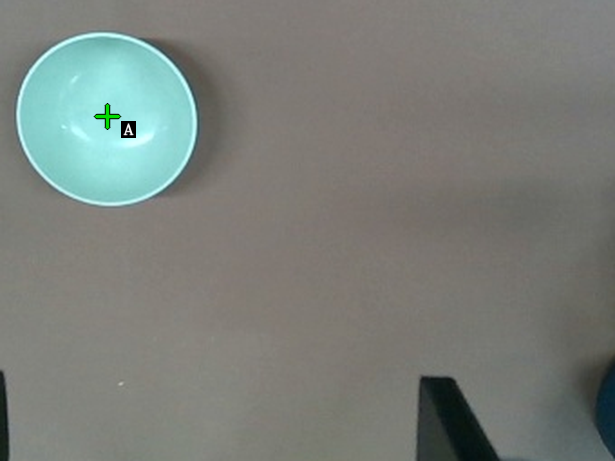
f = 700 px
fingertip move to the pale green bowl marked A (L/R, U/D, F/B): 117 mm left, 27 mm up, 430 mm forward
